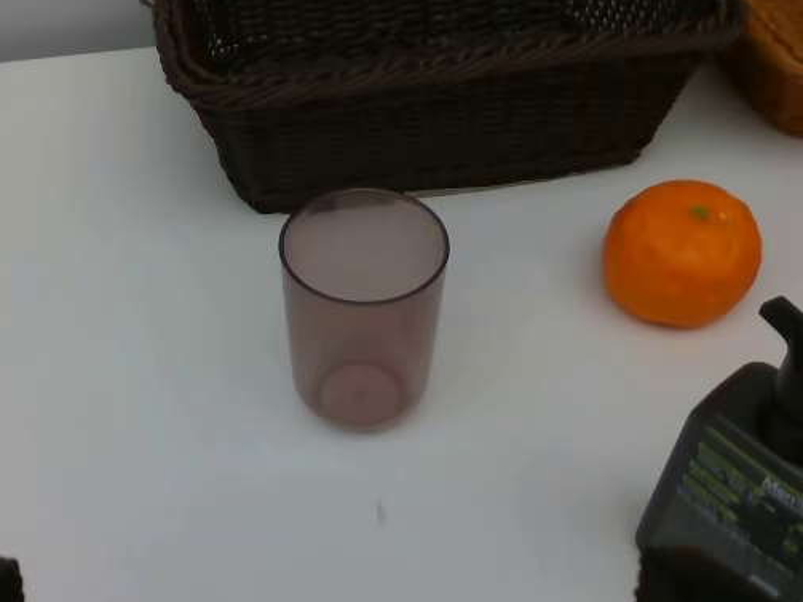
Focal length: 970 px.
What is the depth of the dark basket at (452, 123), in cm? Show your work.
Real size ≈ 26.9 cm
Edges: (170, 85), (684, 85)
Size in the image = 684 − 170 = 514 px
Depth = focal length × real size / size in the image = 970 × 26.9 / 514 = 50.8 cm
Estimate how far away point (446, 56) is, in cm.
47.1
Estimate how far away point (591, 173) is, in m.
0.569
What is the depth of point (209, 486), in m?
0.440
